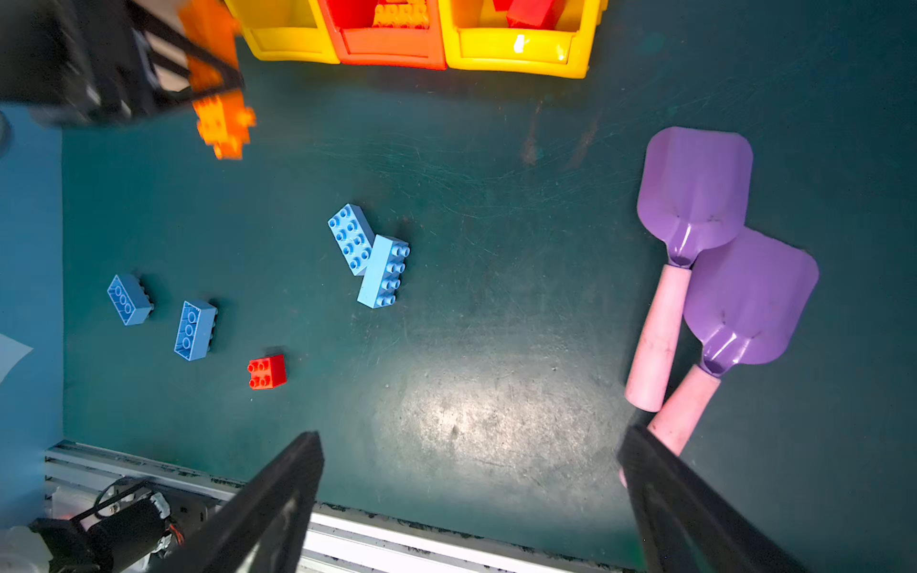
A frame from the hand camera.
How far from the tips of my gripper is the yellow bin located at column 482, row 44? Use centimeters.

The yellow bin located at column 482, row 44 is located 27.8 centimeters from the end effector's fingertips.

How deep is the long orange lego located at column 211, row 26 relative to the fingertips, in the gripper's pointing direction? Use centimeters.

In the pointing direction, the distance still to close between the jaws and the long orange lego located at column 211, row 26 is 23.0 centimeters.

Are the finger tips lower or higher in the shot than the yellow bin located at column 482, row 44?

In the shot, the finger tips appear lower than the yellow bin located at column 482, row 44.

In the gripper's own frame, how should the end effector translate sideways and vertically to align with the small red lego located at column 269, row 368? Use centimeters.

To center the small red lego located at column 269, row 368 on the tool axis, the gripper moves 21.3 centimeters left and 17.3 centimeters down.

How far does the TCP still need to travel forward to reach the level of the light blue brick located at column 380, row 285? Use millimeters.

In the pointing direction, the distance still to close between the jaws and the light blue brick located at column 380, row 285 is 204 millimeters.

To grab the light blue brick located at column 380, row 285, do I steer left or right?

To center on the light blue brick located at column 380, row 285, the arm must translate left.

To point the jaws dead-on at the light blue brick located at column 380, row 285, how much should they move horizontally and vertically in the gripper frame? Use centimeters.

In the tool frame, pointing the fingers straight at the light blue brick located at column 380, row 285 calls for a shift of 7.2 centimeters left and 6.4 centimeters down.

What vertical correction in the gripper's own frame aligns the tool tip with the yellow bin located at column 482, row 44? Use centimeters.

The up/down move of the end effector in its own frame that lines it up with the yellow bin located at column 482, row 44 is 12.1 centimeters up.

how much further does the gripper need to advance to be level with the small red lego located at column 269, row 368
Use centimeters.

The gripper's remaining advance to be level with the small red lego located at column 269, row 368 is 21.7 centimeters.

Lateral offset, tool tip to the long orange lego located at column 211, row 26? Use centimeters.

Lining my fingers up with the long orange lego located at column 211, row 26 takes a sideways move of 18.2 centimeters left.

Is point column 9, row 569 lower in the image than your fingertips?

Yes.

